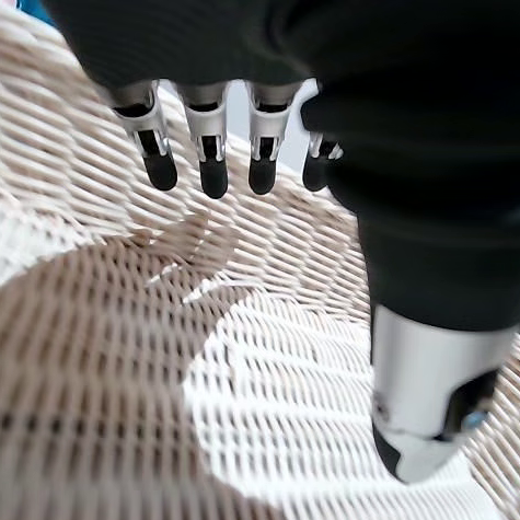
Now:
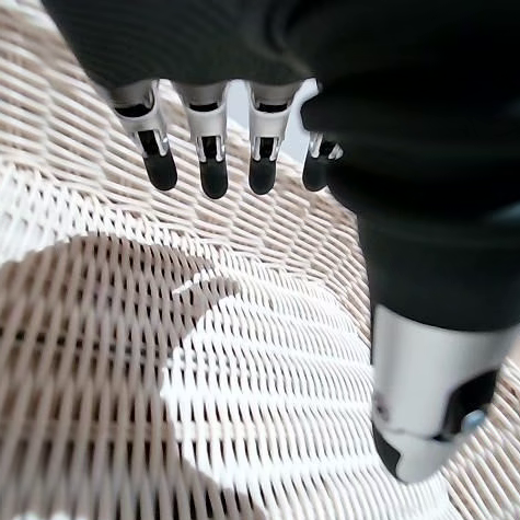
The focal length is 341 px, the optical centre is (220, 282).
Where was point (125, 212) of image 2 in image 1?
[151, 255]
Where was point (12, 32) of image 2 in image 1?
[31, 70]
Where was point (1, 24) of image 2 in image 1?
[19, 62]
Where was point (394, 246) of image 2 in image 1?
on the gripper
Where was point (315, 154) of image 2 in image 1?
on the gripper
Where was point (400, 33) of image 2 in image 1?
on the gripper
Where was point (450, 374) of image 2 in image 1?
on the gripper
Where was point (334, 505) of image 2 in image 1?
out of view
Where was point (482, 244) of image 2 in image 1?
on the gripper
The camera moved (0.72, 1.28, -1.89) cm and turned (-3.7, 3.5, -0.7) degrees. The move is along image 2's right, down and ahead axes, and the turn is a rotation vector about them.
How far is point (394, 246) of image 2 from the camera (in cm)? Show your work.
Same point in image 1: it moves with the camera, so can't triangulate
Depth by eye ≈ 5.4 cm
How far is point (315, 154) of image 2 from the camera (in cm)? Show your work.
Same point in image 1: it moves with the camera, so can't triangulate
Depth by eye ≈ 13.5 cm
